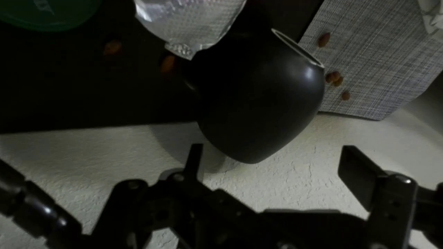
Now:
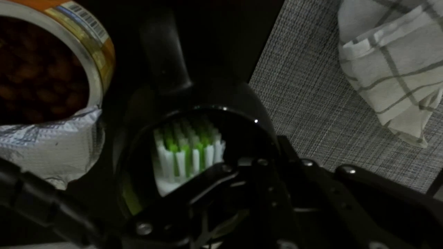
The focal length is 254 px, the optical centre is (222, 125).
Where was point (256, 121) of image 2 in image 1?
moved
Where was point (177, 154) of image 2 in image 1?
out of view
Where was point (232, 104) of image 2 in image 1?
moved
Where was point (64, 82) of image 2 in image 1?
out of view
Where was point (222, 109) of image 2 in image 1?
moved
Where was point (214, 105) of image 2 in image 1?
moved
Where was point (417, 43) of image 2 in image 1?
out of view
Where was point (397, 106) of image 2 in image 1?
out of view
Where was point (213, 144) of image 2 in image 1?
out of view
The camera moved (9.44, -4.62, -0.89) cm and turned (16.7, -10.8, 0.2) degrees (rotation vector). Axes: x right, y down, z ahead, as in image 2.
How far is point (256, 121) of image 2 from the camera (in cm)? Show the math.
Same point in image 1: it moved, so can't triangulate
Depth by eye: about 14.0 cm
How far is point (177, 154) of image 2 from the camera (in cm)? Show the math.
Same point in image 1: out of view, so can't triangulate
Depth by eye: about 13.8 cm
